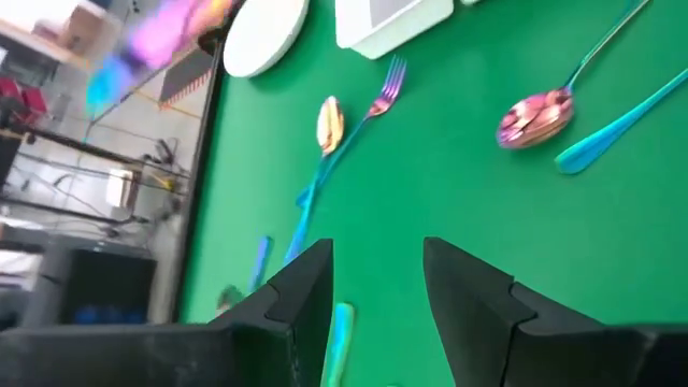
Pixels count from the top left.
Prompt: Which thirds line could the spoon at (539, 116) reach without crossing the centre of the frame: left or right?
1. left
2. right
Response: 2.

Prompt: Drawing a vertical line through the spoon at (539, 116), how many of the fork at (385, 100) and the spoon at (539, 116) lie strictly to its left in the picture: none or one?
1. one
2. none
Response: 1.

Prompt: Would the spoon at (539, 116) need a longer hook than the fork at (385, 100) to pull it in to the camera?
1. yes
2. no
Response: 2.

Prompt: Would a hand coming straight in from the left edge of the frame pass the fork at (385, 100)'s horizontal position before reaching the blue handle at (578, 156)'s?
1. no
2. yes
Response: 2.

